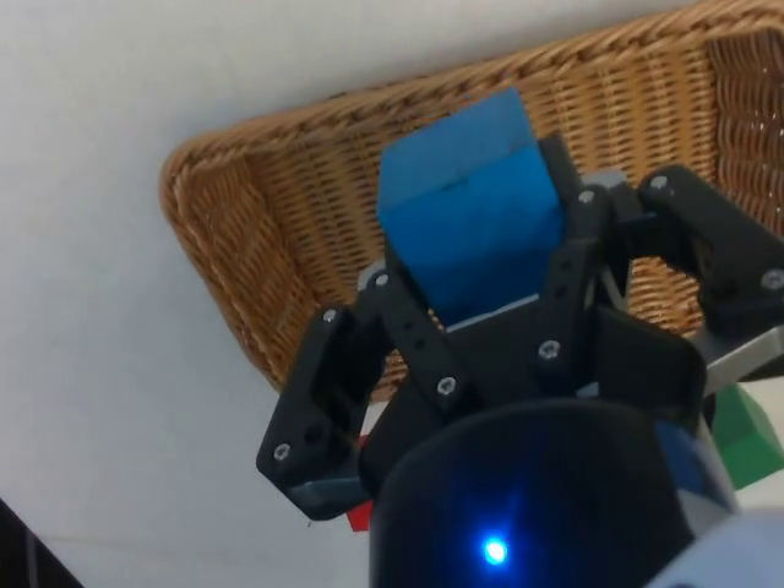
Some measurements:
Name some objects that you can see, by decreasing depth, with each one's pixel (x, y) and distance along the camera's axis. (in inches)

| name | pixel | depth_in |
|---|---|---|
| green block | [750, 448] | 19.4 |
| brown wicker basket | [276, 213] | 16.2 |

